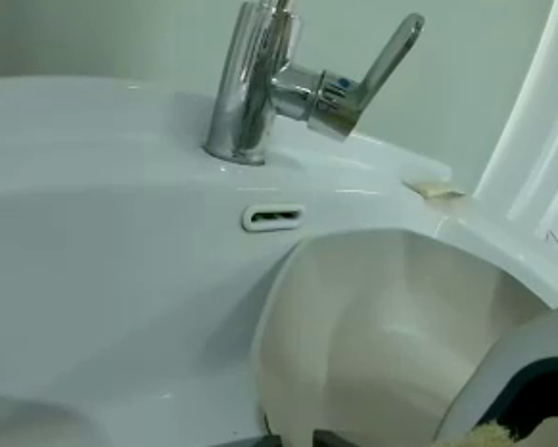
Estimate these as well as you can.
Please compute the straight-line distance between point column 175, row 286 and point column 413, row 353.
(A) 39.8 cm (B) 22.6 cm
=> B
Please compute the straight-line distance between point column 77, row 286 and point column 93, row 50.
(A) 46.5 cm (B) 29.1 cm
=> B
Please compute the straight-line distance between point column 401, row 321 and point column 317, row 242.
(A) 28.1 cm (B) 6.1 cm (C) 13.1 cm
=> C
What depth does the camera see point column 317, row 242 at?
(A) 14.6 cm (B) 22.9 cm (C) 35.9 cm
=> B
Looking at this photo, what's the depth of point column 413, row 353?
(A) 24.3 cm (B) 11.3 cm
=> A
